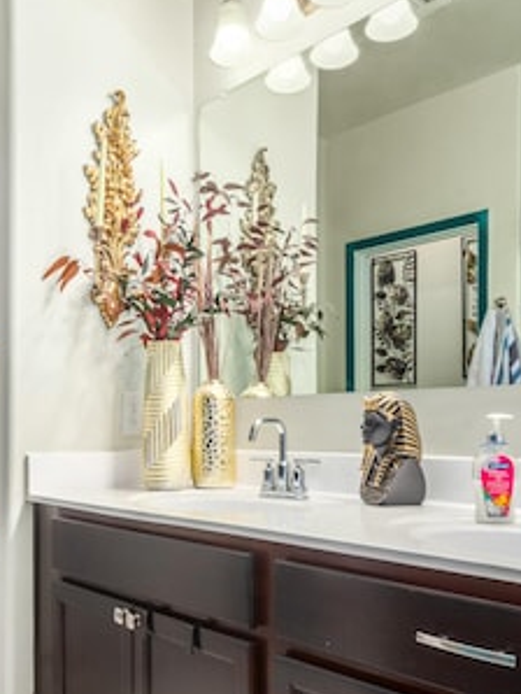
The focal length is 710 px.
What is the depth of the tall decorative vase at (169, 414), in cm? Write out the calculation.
Endpoints: (166, 339), (166, 489)
Physical size ≈ 37.8 cm
Apparent size = 489 - 339 = 150 px
Depth = focal length * physical size / apparent size = 710 * 37.8 / 150 = 178.9 cm
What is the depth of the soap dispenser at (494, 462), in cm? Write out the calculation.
Endpoints: (496, 413), (496, 523)
Physical size ≈ 18.9 cm
Apparent size = 523 - 413 = 110 px
Depth = focal length * physical size / apparent size = 710 * 18.9 / 110 = 122.0 cm
